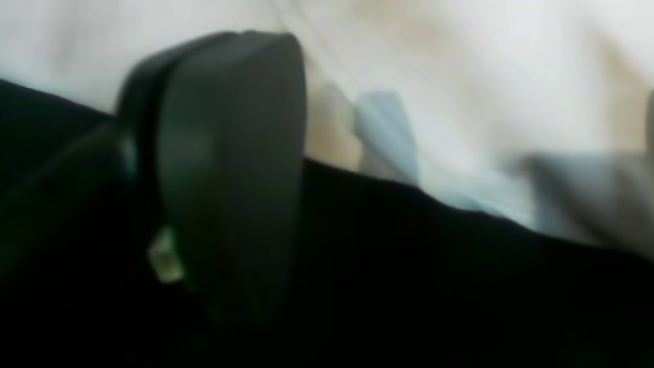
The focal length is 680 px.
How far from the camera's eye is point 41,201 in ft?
0.254

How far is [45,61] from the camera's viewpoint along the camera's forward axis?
22.0 cm

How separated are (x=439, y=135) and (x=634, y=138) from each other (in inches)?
1.96

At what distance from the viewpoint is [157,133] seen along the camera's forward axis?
81mm

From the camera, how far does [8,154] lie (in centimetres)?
23.3

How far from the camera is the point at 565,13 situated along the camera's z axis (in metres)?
0.155

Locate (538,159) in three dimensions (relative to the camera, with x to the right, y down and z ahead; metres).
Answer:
(0.054, -0.006, 0.166)

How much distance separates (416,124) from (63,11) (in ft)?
0.361

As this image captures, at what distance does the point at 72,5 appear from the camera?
21.3cm

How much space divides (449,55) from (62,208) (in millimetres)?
116

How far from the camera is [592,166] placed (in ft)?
0.527

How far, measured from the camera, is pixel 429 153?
178 millimetres

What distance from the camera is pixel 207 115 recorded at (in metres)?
0.082

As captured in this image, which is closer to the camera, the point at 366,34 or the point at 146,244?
the point at 146,244

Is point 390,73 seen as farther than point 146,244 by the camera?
Yes

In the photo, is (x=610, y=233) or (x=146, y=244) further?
(x=610, y=233)

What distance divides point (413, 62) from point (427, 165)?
0.027 metres

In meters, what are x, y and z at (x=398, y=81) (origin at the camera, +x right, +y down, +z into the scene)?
(0.019, -0.027, 0.177)

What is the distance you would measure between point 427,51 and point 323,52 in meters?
0.029

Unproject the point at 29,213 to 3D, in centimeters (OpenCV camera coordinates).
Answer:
(-2.9, 0.3, 7.6)

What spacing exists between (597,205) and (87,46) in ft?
0.497
